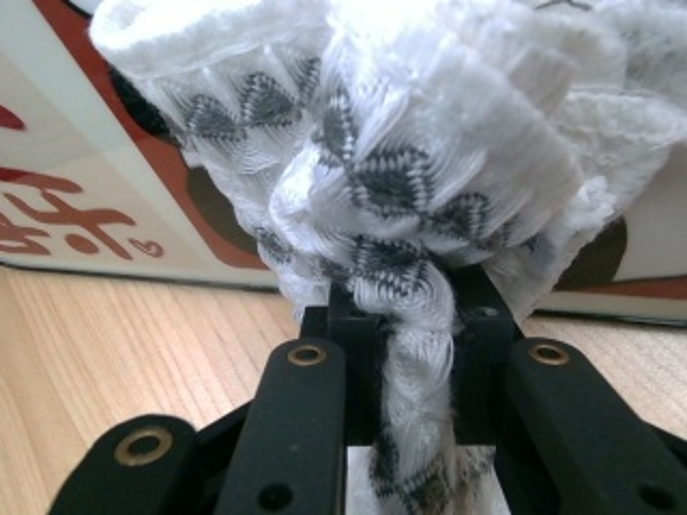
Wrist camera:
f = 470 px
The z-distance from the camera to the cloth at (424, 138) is 67 mm.
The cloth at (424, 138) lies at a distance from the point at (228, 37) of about 31 mm.
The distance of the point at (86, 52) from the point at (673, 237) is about 122 mm.
